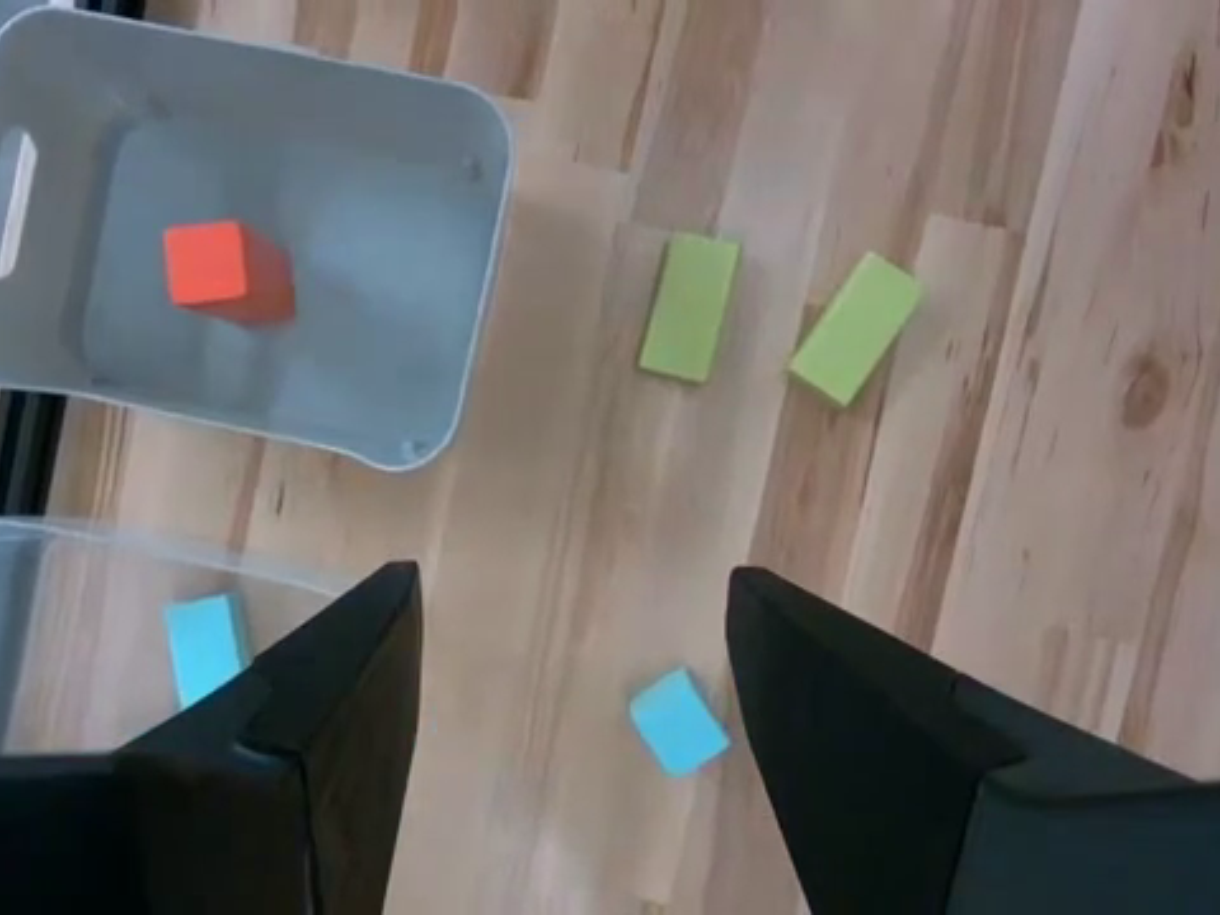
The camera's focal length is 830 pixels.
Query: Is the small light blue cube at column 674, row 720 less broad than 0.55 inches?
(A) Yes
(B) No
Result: (B)
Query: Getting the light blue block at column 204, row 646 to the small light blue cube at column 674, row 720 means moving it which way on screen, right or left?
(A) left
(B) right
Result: (B)
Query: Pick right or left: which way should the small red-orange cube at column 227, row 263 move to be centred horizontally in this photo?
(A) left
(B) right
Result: (B)
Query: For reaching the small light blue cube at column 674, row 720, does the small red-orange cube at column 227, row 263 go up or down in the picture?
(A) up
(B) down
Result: (B)
